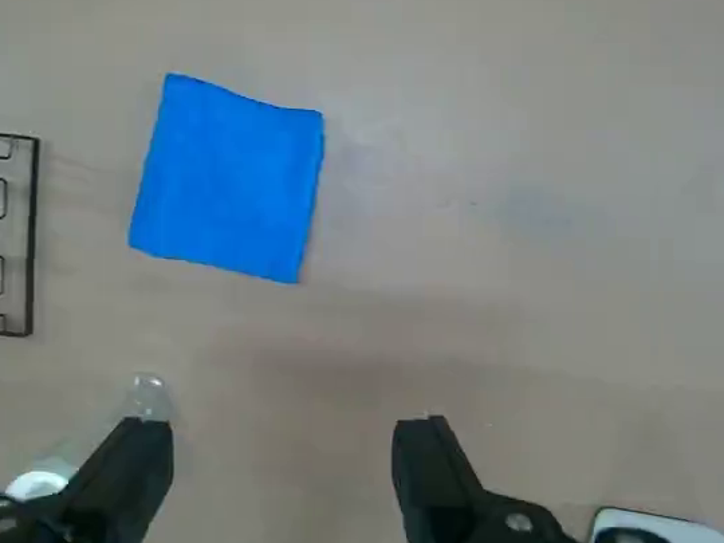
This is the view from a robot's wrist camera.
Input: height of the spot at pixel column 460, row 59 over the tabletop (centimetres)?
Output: ~0.0 centimeters.
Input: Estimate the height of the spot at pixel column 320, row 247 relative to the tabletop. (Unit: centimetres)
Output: ~0.0 centimeters.
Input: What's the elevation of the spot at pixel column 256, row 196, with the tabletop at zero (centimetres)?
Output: ~3.1 centimeters.
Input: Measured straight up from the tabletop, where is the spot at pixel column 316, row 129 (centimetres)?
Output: ~2.0 centimeters.
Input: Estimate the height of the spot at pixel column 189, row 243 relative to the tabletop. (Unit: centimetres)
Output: ~3.0 centimeters.
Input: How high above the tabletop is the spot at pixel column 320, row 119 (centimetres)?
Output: ~1.8 centimeters.
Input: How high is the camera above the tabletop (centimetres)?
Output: ~57.6 centimeters.
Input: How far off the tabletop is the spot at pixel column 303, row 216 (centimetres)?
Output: ~3.1 centimeters.
